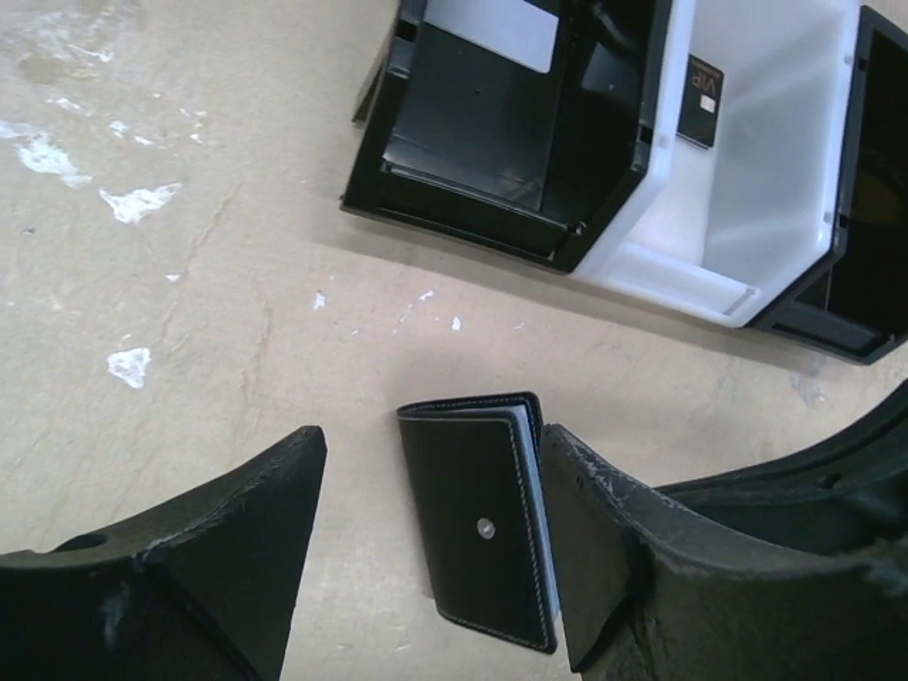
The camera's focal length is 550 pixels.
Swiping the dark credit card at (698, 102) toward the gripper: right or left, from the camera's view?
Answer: Left
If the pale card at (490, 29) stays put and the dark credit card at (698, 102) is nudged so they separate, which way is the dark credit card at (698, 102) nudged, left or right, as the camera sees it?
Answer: Right
